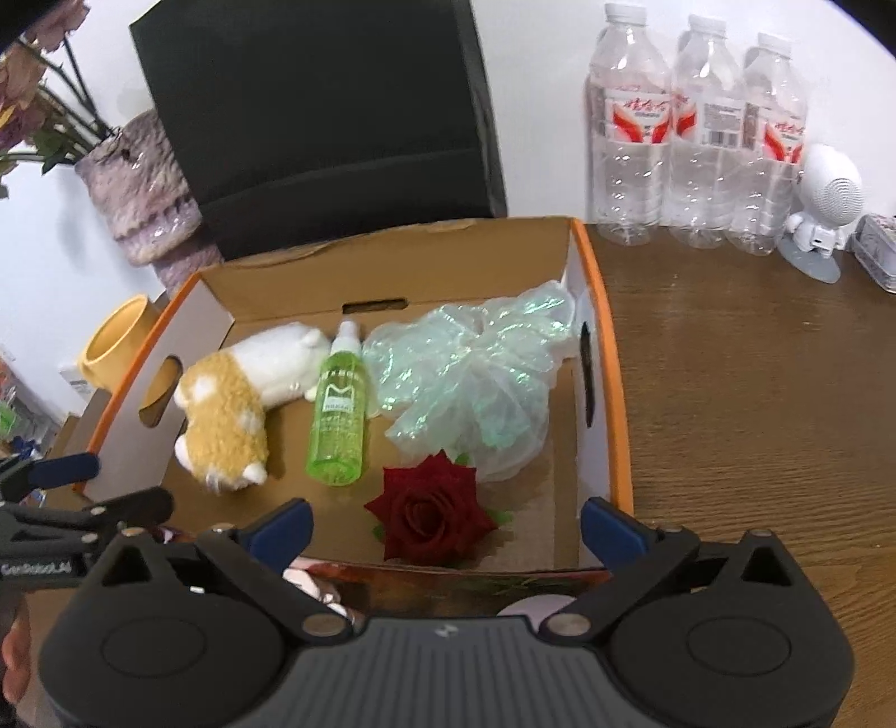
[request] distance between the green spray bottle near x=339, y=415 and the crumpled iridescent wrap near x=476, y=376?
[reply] ~83 mm
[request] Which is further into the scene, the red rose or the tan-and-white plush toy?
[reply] the tan-and-white plush toy
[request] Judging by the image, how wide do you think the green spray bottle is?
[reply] ~34 mm
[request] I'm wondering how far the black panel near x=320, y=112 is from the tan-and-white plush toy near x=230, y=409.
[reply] ~204 mm
